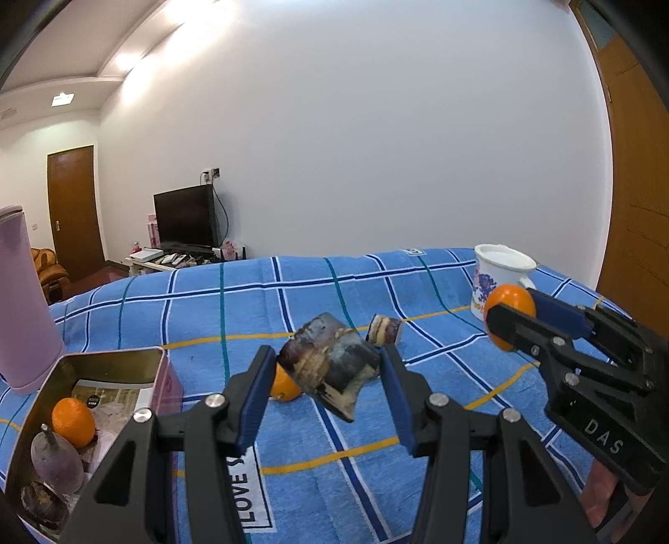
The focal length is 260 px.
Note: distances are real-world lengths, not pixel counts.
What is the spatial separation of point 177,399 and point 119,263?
3.827 metres

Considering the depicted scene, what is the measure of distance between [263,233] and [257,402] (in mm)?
1565

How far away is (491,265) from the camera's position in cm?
28.1

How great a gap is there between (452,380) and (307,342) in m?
0.180

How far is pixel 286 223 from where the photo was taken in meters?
1.465

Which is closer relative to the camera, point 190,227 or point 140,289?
point 140,289

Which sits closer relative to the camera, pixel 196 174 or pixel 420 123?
pixel 420 123

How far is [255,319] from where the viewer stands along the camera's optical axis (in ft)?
0.971

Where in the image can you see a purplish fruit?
[57,463]

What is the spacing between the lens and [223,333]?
0.269 meters

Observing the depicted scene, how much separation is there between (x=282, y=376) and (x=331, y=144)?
1285mm

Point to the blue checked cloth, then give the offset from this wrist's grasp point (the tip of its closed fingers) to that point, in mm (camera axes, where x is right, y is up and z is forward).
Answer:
(293, 452), offset (-24, -84, 24)

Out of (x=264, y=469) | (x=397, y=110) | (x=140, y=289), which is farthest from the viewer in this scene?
(x=397, y=110)

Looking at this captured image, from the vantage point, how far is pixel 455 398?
0.192 m

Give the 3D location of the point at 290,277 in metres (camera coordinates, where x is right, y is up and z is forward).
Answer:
(-0.050, 0.012, 0.344)

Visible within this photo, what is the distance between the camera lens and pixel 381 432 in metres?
0.171

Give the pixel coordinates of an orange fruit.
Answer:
(73, 422)

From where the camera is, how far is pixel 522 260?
283mm

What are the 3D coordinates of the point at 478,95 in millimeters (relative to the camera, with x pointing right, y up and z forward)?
(715, 904, 796)

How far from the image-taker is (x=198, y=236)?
1.643 m
